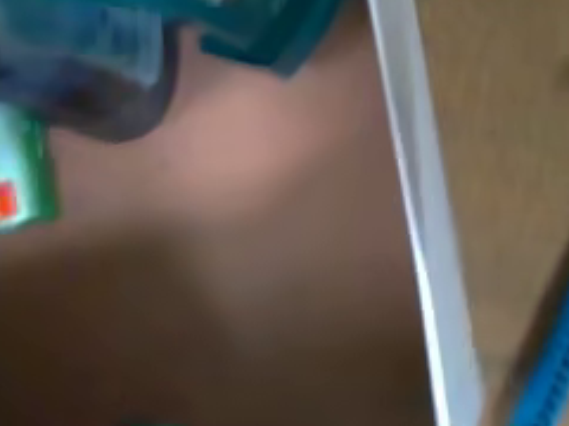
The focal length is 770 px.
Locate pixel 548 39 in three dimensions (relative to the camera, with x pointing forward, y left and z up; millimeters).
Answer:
(230, -83, 55)

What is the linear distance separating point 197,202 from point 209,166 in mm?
13

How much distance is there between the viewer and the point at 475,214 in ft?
0.782

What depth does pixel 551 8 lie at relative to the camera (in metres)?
0.229

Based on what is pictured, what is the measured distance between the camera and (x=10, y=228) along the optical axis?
287 millimetres

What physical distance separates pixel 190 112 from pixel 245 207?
0.037m

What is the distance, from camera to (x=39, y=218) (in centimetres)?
26.3

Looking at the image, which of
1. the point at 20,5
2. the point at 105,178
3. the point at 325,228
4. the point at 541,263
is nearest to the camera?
the point at 20,5

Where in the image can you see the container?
(408, 169)

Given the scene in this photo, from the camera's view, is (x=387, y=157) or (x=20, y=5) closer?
(x=20, y=5)

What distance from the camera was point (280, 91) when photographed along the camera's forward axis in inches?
10.08

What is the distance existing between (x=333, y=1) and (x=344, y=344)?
0.356 feet

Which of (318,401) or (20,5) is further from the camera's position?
(318,401)

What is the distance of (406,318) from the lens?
0.246m

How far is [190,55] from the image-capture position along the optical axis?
0.264 m

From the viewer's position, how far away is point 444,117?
0.789 feet

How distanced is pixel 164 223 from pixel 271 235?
1.47 inches

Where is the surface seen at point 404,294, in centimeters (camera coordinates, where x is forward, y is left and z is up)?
(24.6, -3.9, -2.6)
